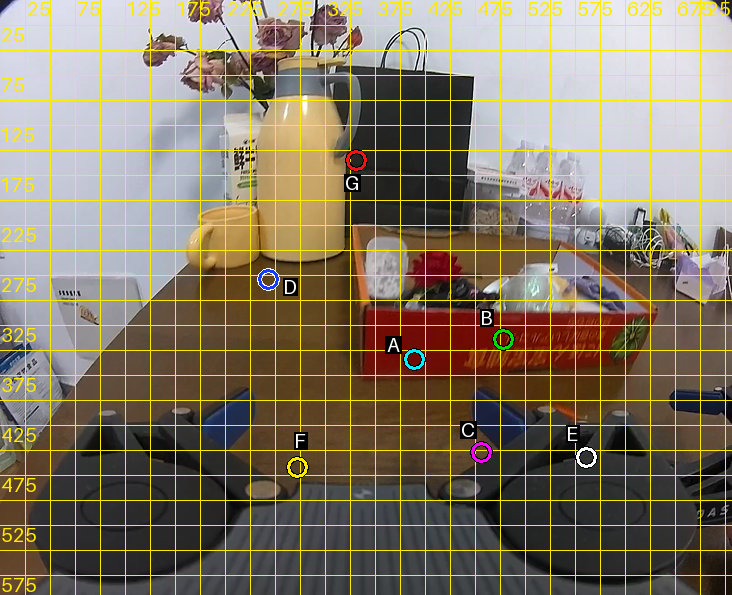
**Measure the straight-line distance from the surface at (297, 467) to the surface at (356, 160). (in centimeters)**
approx 53.1 centimetres

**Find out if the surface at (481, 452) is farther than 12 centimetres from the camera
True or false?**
True

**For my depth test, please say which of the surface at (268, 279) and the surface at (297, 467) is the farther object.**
That would be the surface at (268, 279).

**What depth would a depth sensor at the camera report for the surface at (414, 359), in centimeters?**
27.5 centimetres.

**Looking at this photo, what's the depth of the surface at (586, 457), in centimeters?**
Maybe 6.4 centimetres.

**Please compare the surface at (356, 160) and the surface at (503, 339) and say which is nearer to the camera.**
The closer one is the surface at (503, 339).

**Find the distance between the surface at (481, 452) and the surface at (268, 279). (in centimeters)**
Approximately 35.0 centimetres.

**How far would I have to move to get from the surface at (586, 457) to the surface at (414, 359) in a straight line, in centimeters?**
Best guess: 21.2 centimetres.

